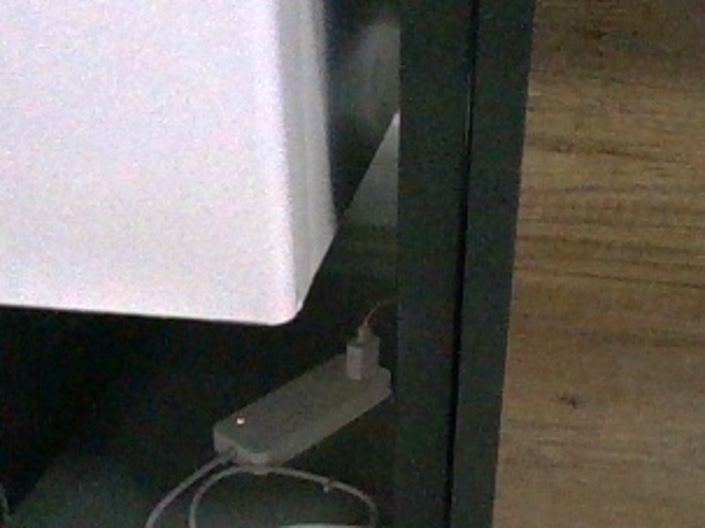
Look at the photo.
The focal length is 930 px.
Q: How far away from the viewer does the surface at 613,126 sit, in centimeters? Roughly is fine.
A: The surface at 613,126 sits about 53 centimeters away.
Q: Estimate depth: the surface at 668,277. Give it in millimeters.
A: The surface at 668,277 sits about 557 millimeters away.
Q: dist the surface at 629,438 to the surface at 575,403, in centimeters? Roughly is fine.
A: That's roughly 5 centimeters.
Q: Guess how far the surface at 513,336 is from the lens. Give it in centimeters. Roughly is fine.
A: Approximately 60 centimeters.
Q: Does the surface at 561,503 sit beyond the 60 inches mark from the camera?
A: no
